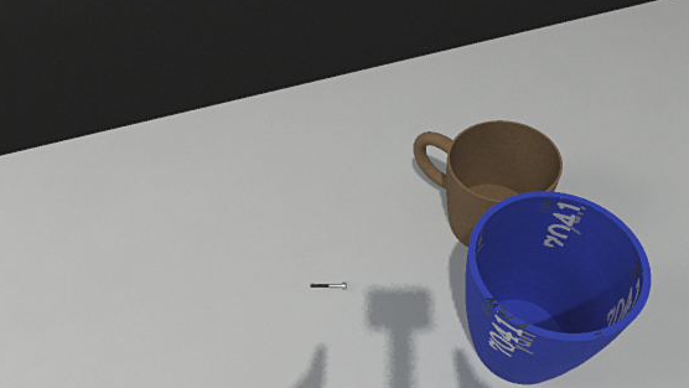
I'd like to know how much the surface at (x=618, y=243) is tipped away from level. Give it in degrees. 89
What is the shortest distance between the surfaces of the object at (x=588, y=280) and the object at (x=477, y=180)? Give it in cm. 2
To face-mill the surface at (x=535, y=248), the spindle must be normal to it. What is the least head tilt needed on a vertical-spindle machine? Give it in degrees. 83
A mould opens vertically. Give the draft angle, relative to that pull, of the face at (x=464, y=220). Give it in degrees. 5
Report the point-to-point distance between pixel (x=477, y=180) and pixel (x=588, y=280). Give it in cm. 13
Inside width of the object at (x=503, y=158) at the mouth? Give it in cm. 7
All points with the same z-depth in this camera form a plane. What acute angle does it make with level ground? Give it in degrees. 40
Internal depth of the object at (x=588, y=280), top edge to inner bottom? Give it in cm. 10
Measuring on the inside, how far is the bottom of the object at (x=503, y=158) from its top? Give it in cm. 6
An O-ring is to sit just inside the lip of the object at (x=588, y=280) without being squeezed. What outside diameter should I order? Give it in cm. 8
